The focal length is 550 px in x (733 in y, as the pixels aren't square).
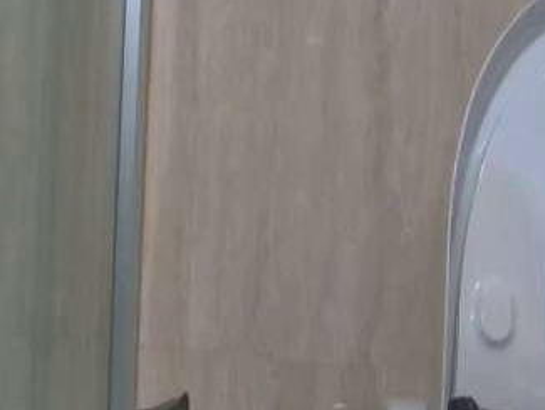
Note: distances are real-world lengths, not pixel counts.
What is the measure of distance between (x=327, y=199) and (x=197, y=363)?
0.275 meters

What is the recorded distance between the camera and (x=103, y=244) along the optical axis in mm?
790

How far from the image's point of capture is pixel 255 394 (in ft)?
2.690

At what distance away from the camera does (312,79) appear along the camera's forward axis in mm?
851

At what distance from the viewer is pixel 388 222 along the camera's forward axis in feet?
2.728

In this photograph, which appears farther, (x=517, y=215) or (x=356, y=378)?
(x=356, y=378)

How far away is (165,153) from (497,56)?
498 millimetres

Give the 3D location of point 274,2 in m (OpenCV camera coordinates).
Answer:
(0.002, -0.235, 0.862)

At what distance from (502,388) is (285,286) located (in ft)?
1.367

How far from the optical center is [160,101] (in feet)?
2.831

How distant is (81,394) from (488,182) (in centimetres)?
57.2

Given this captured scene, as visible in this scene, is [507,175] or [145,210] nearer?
[507,175]

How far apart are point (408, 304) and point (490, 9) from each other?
0.366m

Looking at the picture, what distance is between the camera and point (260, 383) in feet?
2.693

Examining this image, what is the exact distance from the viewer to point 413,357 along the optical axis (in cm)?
81.8

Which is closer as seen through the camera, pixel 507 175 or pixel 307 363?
pixel 507 175

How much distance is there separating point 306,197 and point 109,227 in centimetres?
29.2

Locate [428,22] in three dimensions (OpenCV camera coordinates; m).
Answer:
(0.241, -0.211, 0.845)

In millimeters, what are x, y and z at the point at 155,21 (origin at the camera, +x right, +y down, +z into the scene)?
(-184, -214, 871)

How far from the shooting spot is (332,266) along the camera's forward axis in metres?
0.831

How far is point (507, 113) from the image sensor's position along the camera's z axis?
548mm
